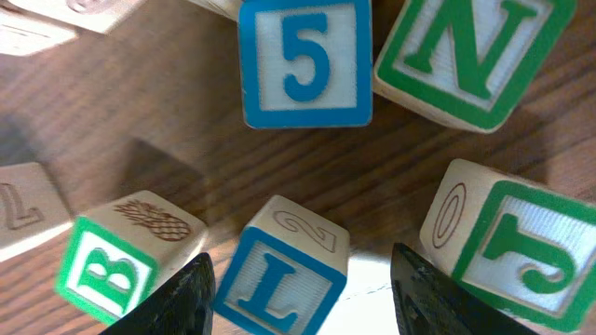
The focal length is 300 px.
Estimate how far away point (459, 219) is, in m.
0.07
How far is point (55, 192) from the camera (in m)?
0.12
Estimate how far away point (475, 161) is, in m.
0.09
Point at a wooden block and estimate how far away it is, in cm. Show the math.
Location: (282, 285)
Opposite edges: (238, 249), (335, 300)
Apparent size = sqrt((335 - 238)^2 + (300 - 249)^2) = 110 px
Actual size: about 2.8 cm
Depth = focal length * actual size / apparent size = 300 * 2.8 / 110 = 7.6 cm
